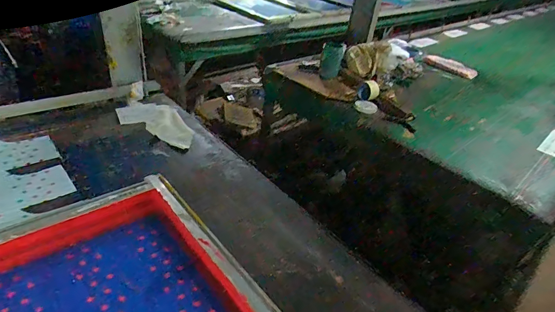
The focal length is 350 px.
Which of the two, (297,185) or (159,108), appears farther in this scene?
(297,185)

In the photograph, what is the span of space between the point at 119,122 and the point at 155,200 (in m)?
0.441

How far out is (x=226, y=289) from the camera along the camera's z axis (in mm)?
639

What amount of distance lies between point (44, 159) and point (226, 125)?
2002 mm

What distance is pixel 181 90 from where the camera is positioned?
2.083m

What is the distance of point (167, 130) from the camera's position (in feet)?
3.642

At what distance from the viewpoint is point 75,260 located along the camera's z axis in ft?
2.181

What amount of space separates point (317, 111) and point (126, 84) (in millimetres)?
804

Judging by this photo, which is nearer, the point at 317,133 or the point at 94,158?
the point at 94,158

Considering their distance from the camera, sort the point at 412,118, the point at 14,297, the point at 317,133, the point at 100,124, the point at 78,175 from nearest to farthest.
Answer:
the point at 14,297 → the point at 78,175 → the point at 100,124 → the point at 412,118 → the point at 317,133

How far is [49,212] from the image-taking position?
76.2 cm

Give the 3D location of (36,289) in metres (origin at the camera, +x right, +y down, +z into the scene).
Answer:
(-0.416, 0.231, 0.603)

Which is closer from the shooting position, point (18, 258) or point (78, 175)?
point (18, 258)

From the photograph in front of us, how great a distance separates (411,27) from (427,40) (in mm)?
161

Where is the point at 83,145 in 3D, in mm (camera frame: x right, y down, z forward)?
(-556, -30, 1001)

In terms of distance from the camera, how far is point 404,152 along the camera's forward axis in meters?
1.257

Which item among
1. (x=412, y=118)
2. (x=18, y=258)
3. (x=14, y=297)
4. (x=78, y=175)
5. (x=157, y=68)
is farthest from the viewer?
(x=157, y=68)

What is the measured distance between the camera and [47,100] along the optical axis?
1.168 metres

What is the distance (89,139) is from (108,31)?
1.538 feet

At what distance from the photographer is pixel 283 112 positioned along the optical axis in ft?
5.734

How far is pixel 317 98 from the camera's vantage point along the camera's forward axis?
1593 mm

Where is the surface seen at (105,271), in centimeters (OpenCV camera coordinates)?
(-32.3, 21.8, 65.7)

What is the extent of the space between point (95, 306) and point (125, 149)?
0.512 meters
